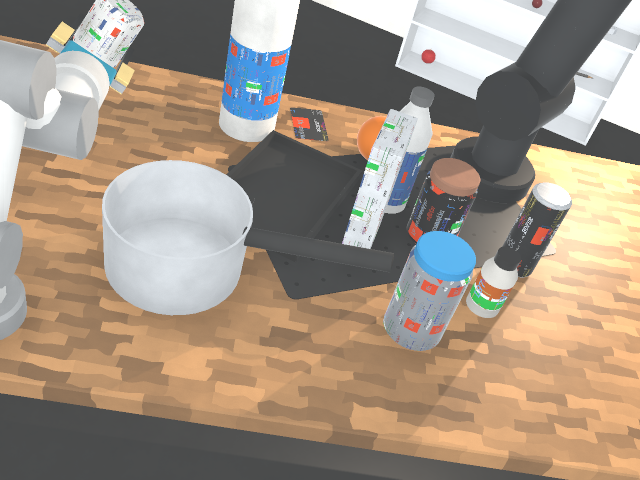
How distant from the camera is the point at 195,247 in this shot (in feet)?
2.975

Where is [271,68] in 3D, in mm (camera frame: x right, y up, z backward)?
(-69, 243, -1017)

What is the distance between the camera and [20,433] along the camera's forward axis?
62.16 inches

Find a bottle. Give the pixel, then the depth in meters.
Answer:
(494, 283), 0.888 meters

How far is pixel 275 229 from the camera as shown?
0.961 meters

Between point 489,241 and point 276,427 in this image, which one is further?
point 489,241

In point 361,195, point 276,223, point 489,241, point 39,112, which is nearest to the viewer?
point 39,112

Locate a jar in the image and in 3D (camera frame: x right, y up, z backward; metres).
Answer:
(429, 290), at (0.120, -0.056, -0.788)

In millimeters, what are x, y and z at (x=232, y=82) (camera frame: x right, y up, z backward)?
(-127, 229, -1041)

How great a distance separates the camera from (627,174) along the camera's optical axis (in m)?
1.257

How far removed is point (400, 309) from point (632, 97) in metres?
2.669

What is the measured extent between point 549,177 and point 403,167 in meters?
0.345

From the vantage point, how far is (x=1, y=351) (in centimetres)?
74.6

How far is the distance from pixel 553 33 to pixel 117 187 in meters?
0.596

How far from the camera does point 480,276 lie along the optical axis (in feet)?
2.970

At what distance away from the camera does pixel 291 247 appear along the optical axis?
0.805 meters

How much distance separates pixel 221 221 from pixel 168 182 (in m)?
0.083

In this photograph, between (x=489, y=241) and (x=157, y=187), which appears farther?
(x=489, y=241)

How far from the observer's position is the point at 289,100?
47.48 inches
